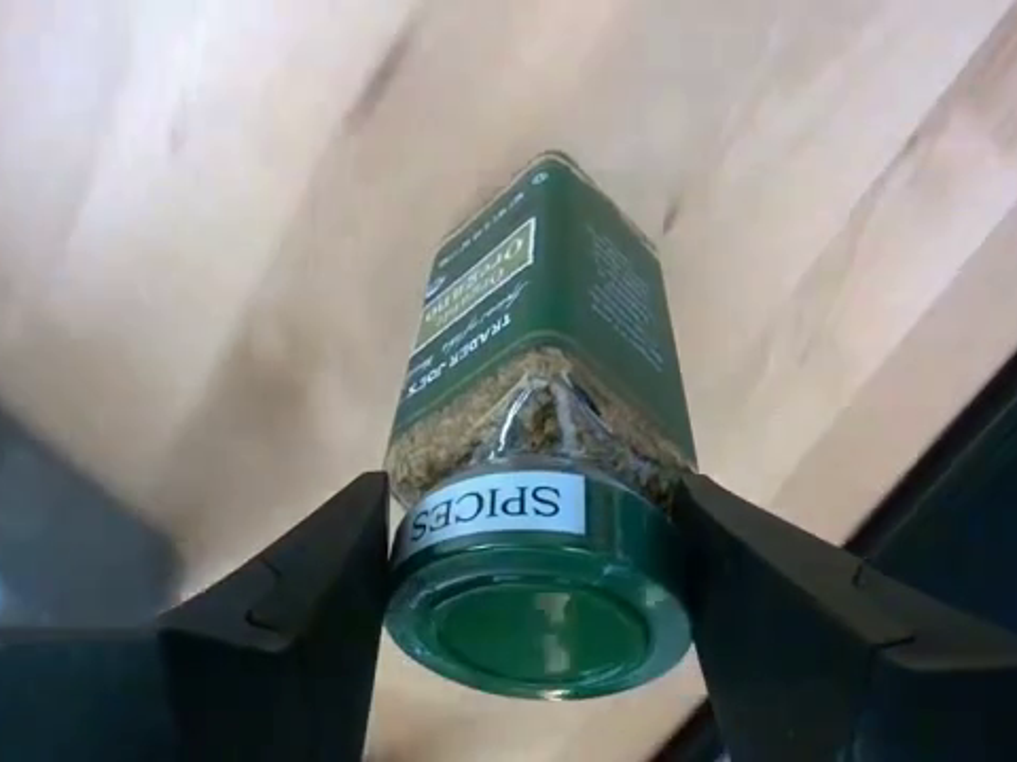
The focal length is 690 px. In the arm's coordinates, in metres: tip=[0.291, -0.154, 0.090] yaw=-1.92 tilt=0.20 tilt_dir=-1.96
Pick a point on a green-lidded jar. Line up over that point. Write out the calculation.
Green-lidded jar: pixel (532, 403)
Where the gripper would land: (512, 507)
Error right in the image ≈ 0.003 m
Error up in the image ≈ 0.018 m
Image right, in the arm's axes = (cos(yaw), sin(yaw)) = (cos(-1.92), sin(-1.92)) = (-0.342, -0.940)
Image up, in the arm's axes = (-sin(yaw), cos(yaw)) = (0.940, -0.342)
Move = error right · image right + error up · image up = 0.003 · (-0.342, -0.940) + 0.018 · (0.940, -0.342) = (0.016, -0.009) m
Target = tip + move = (0.291, -0.154) + (0.016, -0.009) = (0.307, -0.163) m
Distance to move = √(0.016² + (-0.009)²) = 0.018 m
Lined up before moving (within 0.02 m)? 0.018 < 0.02, so yes
